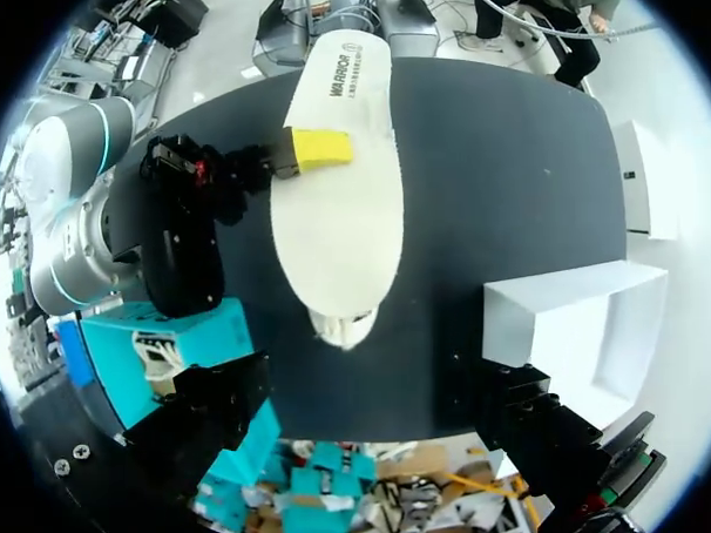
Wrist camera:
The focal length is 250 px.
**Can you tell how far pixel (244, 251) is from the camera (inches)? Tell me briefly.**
Pixel (244, 251) lies at roughly 14.0 inches from the camera.

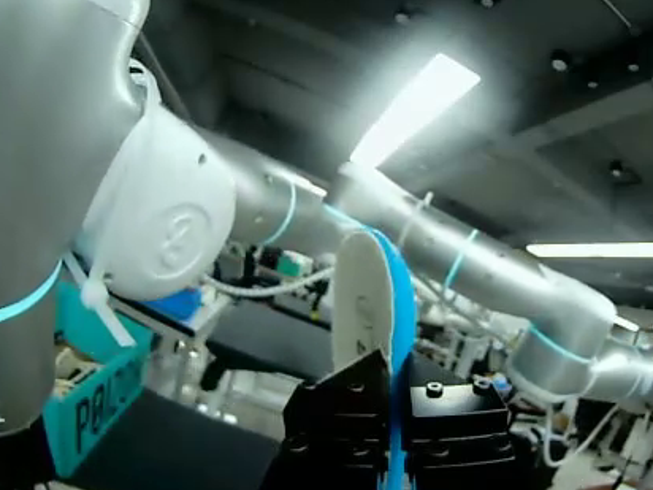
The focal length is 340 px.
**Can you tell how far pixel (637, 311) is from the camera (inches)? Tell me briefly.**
Pixel (637, 311) lies at roughly 145.5 inches from the camera.

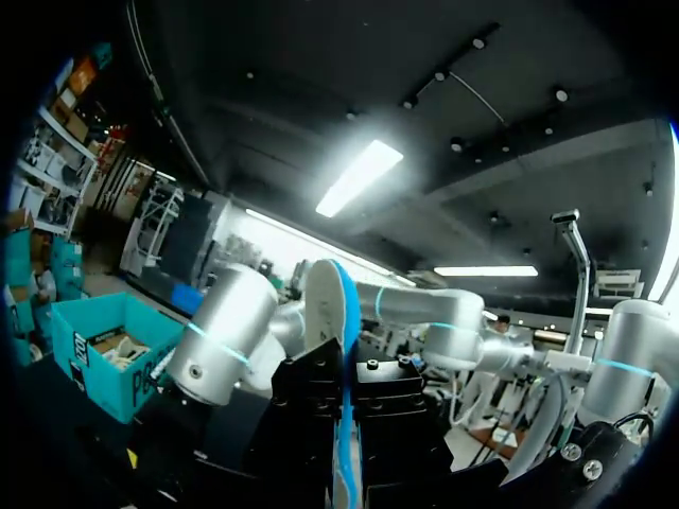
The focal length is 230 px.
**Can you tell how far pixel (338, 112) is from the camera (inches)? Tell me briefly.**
Pixel (338, 112) lies at roughly 78.2 inches from the camera.

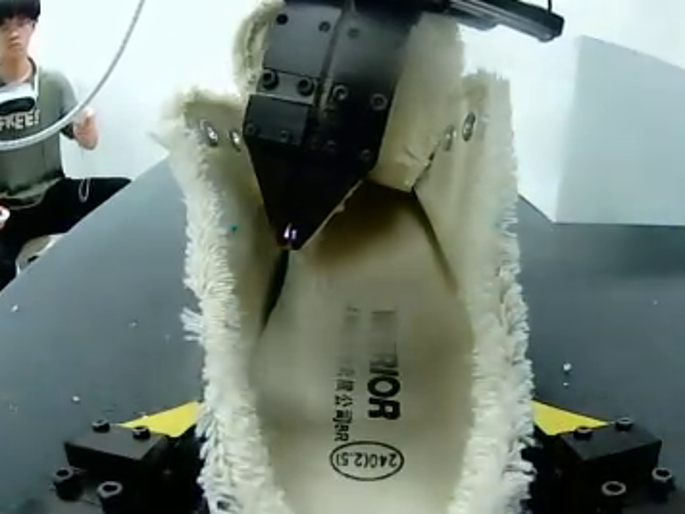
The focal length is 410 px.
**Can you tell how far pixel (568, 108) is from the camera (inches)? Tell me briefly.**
Pixel (568, 108) lies at roughly 9.2 inches from the camera.

